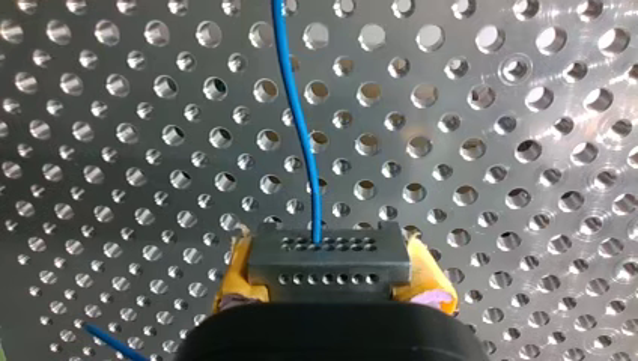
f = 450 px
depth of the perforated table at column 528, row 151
Approximately 17.6 centimeters.

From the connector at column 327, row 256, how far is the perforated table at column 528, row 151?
Roughly 10.6 centimeters.

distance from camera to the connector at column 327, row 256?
It's about 11.4 centimeters away.

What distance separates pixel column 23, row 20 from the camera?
Maybe 17.5 centimeters.

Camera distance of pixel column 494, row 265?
It's roughly 19.7 centimeters from the lens.

